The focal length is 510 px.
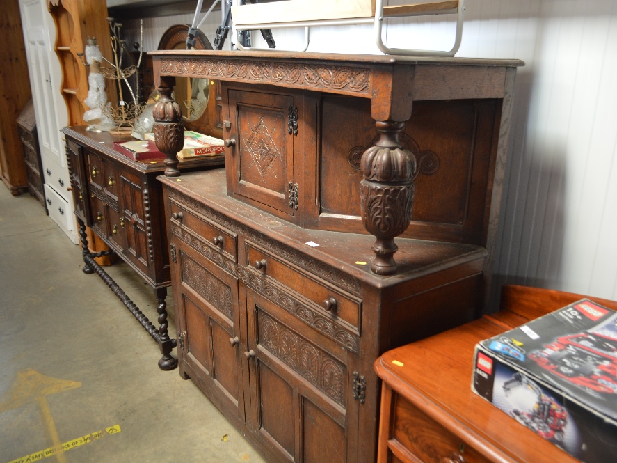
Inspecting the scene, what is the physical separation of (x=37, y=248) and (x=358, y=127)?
4196mm

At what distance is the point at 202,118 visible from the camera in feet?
11.3

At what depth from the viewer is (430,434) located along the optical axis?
48.1 inches

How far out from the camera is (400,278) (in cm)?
135

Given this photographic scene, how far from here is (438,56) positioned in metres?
1.42

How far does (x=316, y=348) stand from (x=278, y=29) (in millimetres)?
1704

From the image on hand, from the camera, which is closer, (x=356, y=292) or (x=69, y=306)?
(x=356, y=292)

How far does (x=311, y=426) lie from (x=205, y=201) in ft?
3.18

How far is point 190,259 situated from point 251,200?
60 centimetres

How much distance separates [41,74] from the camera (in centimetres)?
485

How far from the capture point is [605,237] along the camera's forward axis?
4.85ft

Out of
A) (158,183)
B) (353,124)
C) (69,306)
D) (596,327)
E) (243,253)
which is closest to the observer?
(596,327)

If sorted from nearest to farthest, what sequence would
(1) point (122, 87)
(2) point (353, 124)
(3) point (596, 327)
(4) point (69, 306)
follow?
(3) point (596, 327)
(2) point (353, 124)
(4) point (69, 306)
(1) point (122, 87)

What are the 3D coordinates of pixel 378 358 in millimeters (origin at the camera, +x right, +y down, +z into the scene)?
(187, 343, 1378)

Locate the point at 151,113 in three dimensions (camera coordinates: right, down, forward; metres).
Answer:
(-1.07, -0.81, 3.52)

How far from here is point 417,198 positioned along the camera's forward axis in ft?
5.19

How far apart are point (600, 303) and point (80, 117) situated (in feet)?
13.9

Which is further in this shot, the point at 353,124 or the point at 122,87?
the point at 122,87

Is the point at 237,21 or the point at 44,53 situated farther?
the point at 44,53

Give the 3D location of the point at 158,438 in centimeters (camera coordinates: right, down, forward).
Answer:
(-71, 97, 242)

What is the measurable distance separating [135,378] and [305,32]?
2.06 metres

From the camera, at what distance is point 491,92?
1.41 m

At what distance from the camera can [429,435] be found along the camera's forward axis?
1226 millimetres
